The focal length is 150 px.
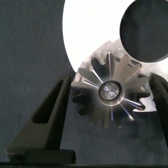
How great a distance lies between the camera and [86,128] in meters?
0.15

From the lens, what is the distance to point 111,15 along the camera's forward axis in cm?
11.5

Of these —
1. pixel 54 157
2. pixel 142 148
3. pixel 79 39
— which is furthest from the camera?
pixel 142 148

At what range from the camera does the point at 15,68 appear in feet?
0.45

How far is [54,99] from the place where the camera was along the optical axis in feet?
0.33

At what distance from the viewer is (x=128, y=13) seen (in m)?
0.12

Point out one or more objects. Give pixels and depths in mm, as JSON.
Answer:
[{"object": "larger gear", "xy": [109, 95], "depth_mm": 103}]

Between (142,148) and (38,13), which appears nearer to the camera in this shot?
(38,13)

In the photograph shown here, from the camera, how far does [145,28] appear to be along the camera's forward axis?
0.392 feet

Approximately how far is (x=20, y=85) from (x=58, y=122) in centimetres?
7.1

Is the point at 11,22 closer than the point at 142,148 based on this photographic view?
Yes

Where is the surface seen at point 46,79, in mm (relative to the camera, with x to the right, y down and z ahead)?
(-33, -4, 138)

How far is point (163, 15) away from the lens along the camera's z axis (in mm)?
116

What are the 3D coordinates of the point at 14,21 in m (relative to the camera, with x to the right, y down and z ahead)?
(-0.056, -0.051, 0.127)

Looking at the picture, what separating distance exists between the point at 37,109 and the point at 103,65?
4.9 cm

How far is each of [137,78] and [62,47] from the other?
0.220 ft

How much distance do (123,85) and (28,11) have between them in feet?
0.31

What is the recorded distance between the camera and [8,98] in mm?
145
